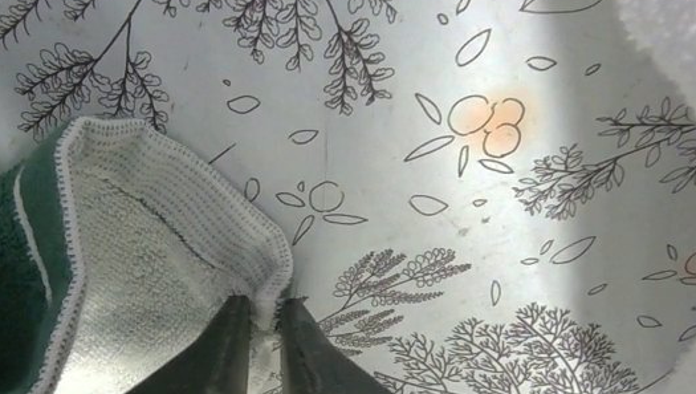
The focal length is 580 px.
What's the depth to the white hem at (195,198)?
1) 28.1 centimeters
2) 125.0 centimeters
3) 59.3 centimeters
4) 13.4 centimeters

4)

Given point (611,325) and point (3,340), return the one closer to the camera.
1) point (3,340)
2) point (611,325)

1)

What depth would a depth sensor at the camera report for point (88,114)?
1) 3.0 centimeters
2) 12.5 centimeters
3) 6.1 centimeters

2)

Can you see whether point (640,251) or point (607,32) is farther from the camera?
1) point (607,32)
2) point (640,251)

2)

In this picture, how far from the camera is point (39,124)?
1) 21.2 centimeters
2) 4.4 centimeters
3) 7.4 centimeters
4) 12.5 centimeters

4)

